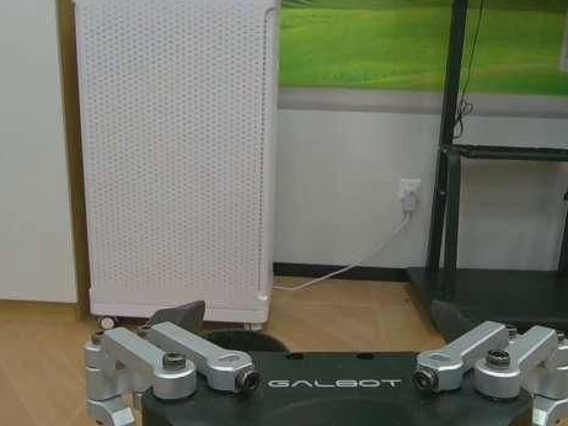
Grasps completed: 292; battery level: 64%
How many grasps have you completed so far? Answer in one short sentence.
I have completed 292 grasps so far.
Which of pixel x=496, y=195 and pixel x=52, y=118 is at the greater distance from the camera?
Pixel x=496, y=195.
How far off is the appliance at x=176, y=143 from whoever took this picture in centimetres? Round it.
Around 140 centimeters.
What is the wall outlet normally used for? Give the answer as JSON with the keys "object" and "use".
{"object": "wall outlet", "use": "supplying electricity to plugged-in devices"}
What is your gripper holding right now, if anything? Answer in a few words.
Nothing, it's empty.
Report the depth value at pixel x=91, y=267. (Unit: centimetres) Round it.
Around 151 centimeters.
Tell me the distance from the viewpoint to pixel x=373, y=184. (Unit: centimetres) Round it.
Around 192 centimeters.
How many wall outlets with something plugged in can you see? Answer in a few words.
Just one.
